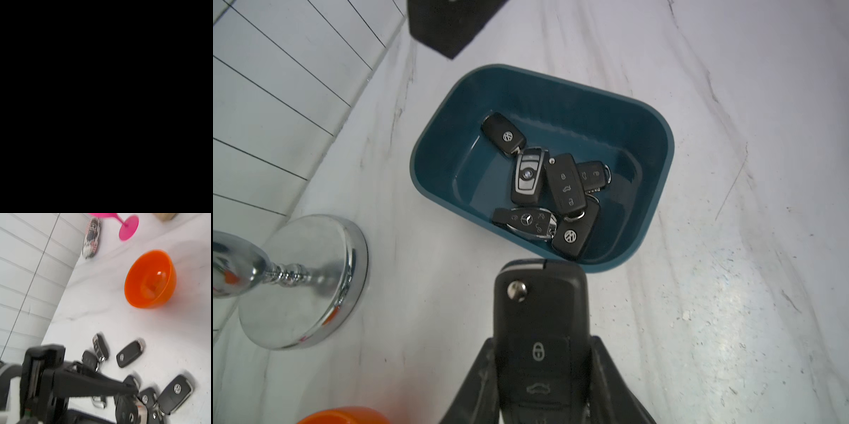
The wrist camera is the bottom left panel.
Estimate depth: the spot at [135, 364]. It's about 401mm away.
Estimate depth: the orange bowl at [151, 280]. It's about 404mm away.
Estimate depth: the black flip car key at [133, 422]. It's about 161mm away.
Estimate depth: the spot at [42, 271]. It's about 778mm away.
Estimate depth: the spot at [120, 422]. It's about 182mm away.
Estimate depth: the spot at [36, 272]. It's about 768mm away.
Depth reading at the spot at [177, 321]? I'd estimate 352mm.
